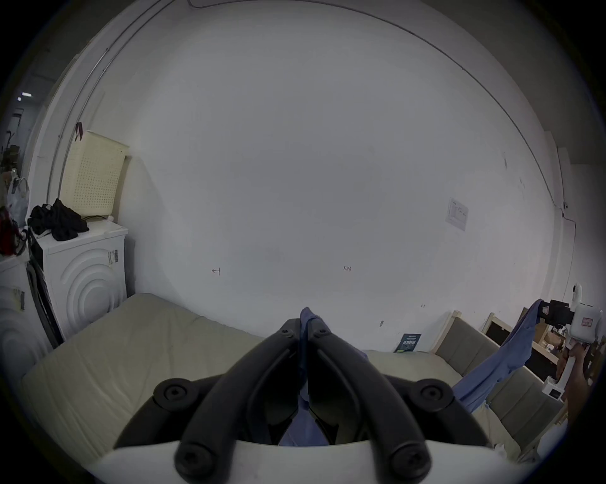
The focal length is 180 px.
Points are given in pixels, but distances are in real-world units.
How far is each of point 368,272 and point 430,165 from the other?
2.434ft

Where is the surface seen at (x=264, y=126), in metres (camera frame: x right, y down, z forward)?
(-0.195, -0.583, 0.767)

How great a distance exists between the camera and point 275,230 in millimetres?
841

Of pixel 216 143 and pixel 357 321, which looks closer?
pixel 216 143

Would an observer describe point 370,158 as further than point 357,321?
No

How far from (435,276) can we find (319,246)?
2.555ft

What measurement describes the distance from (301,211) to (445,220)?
34.86 inches

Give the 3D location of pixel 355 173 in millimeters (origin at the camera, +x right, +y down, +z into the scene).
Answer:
(259, -344, 819)

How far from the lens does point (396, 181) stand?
834 millimetres

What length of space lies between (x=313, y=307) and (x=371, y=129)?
3.265 feet

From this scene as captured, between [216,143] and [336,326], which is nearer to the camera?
[216,143]

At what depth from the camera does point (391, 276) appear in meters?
0.902

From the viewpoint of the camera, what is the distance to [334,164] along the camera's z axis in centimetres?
80.9

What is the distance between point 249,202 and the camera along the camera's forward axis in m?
0.817

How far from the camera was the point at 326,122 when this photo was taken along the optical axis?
776 mm

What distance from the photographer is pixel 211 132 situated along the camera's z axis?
0.754 m

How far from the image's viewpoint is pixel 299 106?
757mm

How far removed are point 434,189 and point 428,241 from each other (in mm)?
313

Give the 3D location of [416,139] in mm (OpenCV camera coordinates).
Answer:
(662, -610, 803)

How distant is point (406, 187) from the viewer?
84.0 centimetres

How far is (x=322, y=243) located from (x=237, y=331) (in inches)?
24.98
